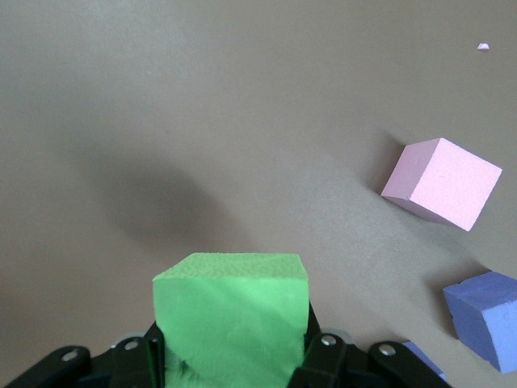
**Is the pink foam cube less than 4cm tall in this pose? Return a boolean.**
False

